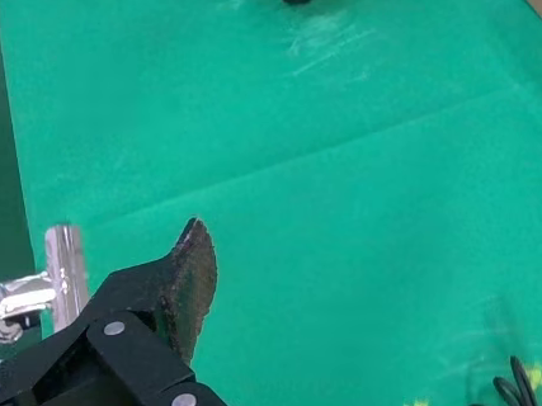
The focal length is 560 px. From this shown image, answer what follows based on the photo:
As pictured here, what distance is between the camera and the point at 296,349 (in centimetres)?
29.8

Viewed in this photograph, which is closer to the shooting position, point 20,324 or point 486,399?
point 486,399

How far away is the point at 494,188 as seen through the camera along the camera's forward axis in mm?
342

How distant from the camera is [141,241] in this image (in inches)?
13.29

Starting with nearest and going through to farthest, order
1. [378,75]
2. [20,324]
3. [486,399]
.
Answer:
[486,399], [20,324], [378,75]

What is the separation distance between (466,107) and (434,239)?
0.111m

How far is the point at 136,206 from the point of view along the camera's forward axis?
35.0cm

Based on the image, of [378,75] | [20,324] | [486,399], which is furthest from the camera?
[378,75]

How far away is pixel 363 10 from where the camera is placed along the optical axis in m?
0.433

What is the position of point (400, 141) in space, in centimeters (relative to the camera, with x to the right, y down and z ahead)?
(8.7, -4.2, 36.5)

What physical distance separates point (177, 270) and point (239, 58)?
0.311 m

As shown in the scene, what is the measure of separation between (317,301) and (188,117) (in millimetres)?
157

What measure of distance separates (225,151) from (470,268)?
6.75 inches

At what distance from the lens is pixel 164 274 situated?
0.402ft

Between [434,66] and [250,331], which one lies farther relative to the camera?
[434,66]

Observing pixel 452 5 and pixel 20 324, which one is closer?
pixel 20 324

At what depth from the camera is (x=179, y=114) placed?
0.386m

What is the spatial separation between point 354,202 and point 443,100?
10.8 centimetres

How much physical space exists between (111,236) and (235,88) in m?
0.133

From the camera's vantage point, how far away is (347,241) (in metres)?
0.329

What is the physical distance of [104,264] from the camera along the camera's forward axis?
1.088 ft

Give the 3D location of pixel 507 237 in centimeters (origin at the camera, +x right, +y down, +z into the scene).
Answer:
(14.5, 2.2, 32.4)

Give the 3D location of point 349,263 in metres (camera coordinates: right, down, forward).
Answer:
(0.047, 0.035, 0.322)
